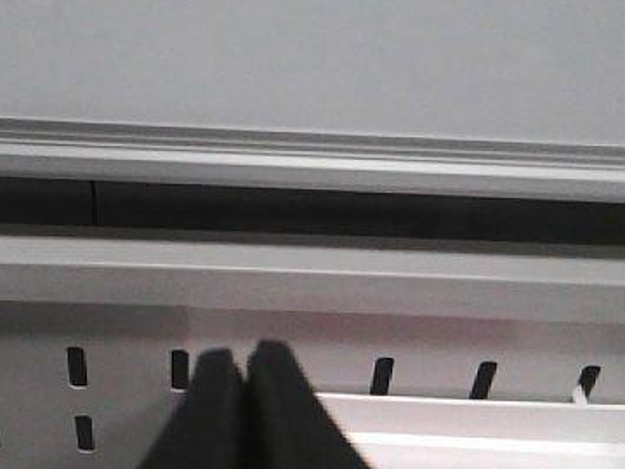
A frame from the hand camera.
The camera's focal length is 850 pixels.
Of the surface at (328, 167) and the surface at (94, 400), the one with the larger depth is the surface at (94, 400).
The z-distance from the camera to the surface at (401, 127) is 25 cm.
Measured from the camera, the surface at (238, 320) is 31 cm away.
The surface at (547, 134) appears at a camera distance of 26 cm.
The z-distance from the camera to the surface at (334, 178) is 26 cm.
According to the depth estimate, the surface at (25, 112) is 24 cm from the camera.
